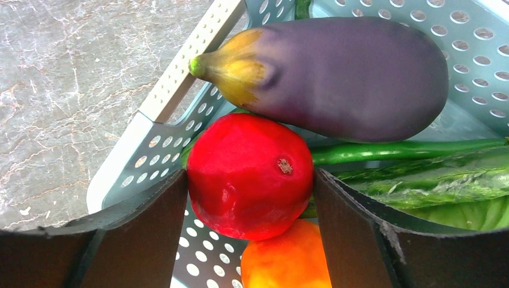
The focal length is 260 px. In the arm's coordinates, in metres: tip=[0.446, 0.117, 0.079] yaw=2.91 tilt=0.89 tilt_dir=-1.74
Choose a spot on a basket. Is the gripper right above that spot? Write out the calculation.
Basket: at (465, 24)
Spot straight below the gripper: (250, 173)
Gap right in the picture ≈ 0.113 m
Gap up in the picture ≈ 0.080 m
Picture right, in the arm's axes = (cos(yaw), sin(yaw)) = (cos(2.91), sin(2.91)) = (-0.973, 0.230)
Picture up, in the arm's axes = (-sin(yaw), cos(yaw)) = (-0.230, -0.973)
Move = gap right * picture right + gap up * picture up = 0.113 * (-0.973, 0.230) + 0.080 * (-0.230, -0.973) = (-0.128, -0.052) m
Target = tip + move = (0.446, 0.117) + (-0.128, -0.052) = (0.318, 0.065) m
Distance to move = sqrt((-0.128)^2 + (-0.052)^2) = 0.138 m
Lined up (within 0.02 m)? 0.138 >= 0.02, so no
